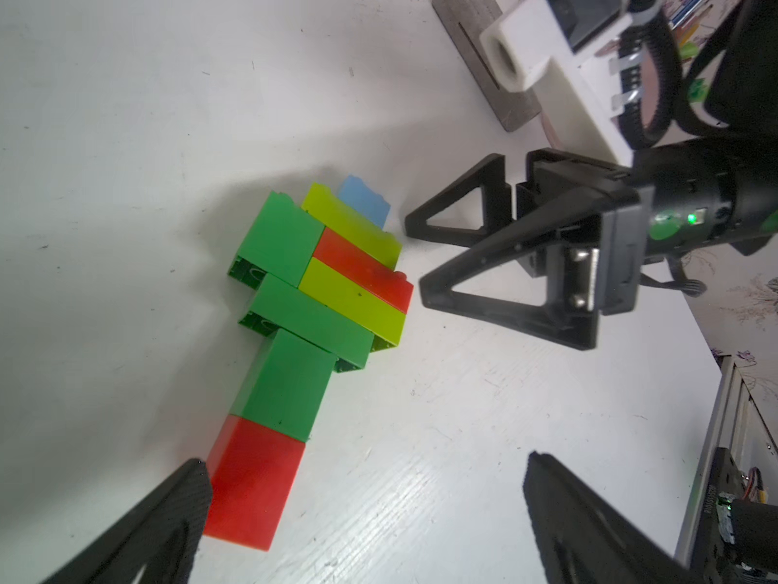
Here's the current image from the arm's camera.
Prompt: I need to point straight at the small blue brick seen at [356, 195]. How much left/right, how much up/down (cm)? A rough figure will do.
Response: 1 centimeter left and 4 centimeters up.

Prompt: The dark green brick seen at [281, 240]: offset from the fingertips, in the hand frame (cm)? A rough figure will do.
Response: The fingertips need to go 4 centimeters left, 3 centimeters up and 9 centimeters forward.

Prompt: By how much should the gripper move forward to bring its tips level with the small blue brick seen at [356, 195] (cm)? A rough figure will do.
Response: Something like 14 centimeters.

